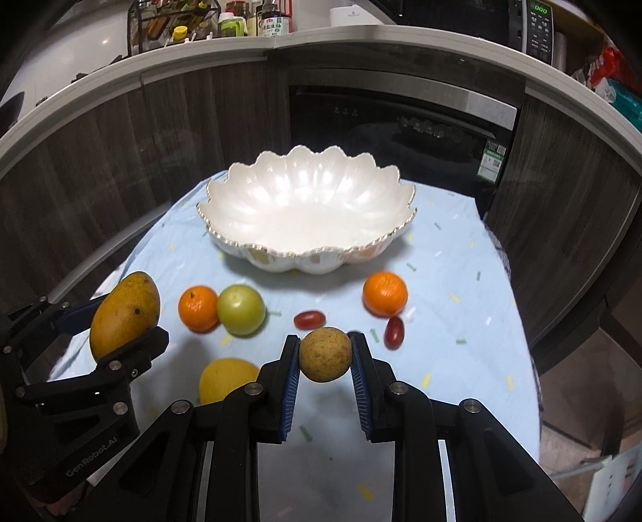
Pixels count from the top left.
Operator: Please report the distance between the lens and the large yellow fruit seen at (225, 380). (Unit: cm) Leave out the unit.
Robot: 14.7
Operator: Is the small round brown fruit seen at (326, 353) or point (401, 302) the nearer one?
Robot: small round brown fruit seen at (326, 353)
Operator: need distance the tangerine seen at (198, 308) to the scalloped white bowl seen at (240, 192)
(Unit: cm) Leave out the unit.
Robot: 21.1
Operator: Please tell me the depth of the scalloped white bowl seen at (240, 192) as seen from the camera. (Unit: cm) Leave out the unit.
Robot: 35.1
Operator: Find the distance between the tangerine seen at (198, 308) and the camera. (Unit: cm) Leave out the unit.
Robot: 21.2
Operator: Report the depth value at the green round fruit seen at (241, 309). (Unit: cm) Leave out the unit.
Robot: 20.9
Operator: Need depth of point (134, 203) from the camera. (Unit: cm) Leave out the unit.
Robot: 43.6
